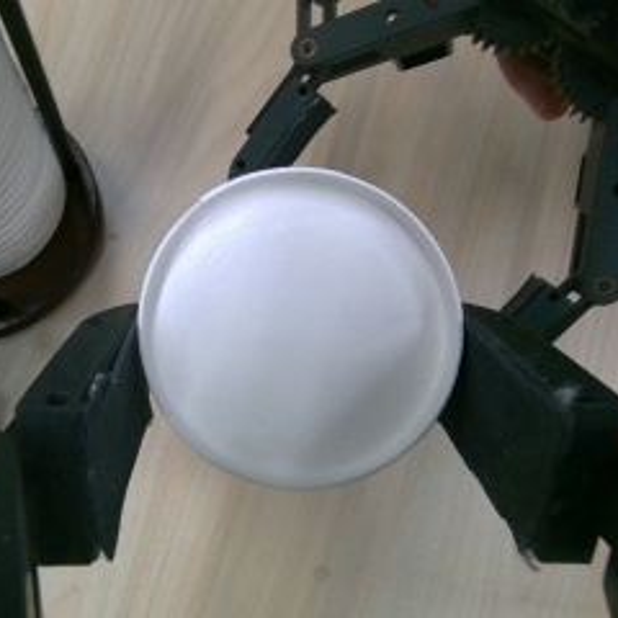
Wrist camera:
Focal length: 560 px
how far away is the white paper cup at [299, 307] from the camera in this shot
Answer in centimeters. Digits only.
9
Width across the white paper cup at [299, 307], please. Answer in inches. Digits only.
2
